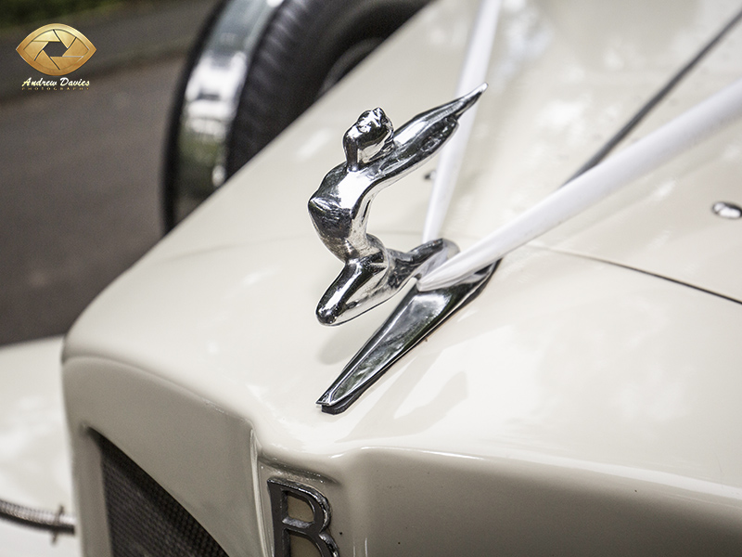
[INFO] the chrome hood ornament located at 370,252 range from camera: 52.1 centimetres
